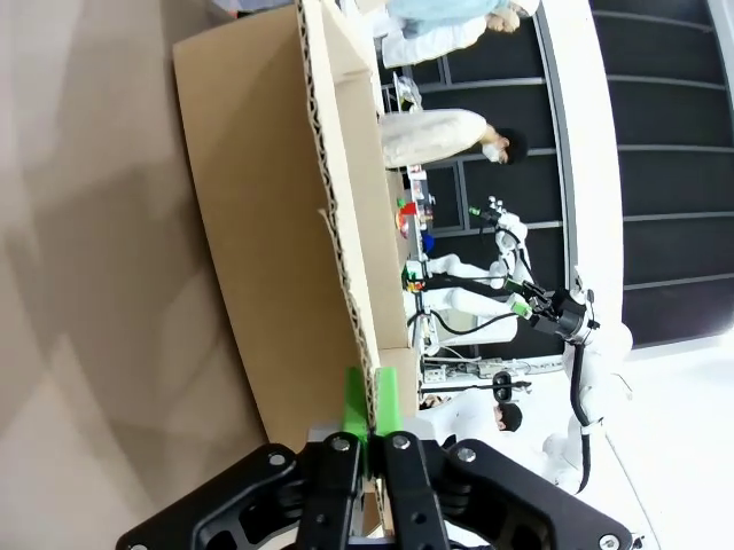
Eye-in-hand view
Prompt: Not the pixel distance, the real one: how far is point 52,164 from point 496,474 in centimeters? Tell me briefly.
Response: Approximately 20 centimetres.

Prompt: How far is it from point 70,142 over to point 337,488 in centimeters? Tell me briefly.
Response: The distance is about 18 centimetres.

Prompt: distance from camera to point 120,177 in centimeters? Tell me briefly.
Response: Around 18 centimetres.

Prompt: What is the true 3D distance from point 640,351 to point 49,513 in centimeters? Tell me briefly.
Response: About 613 centimetres apart.

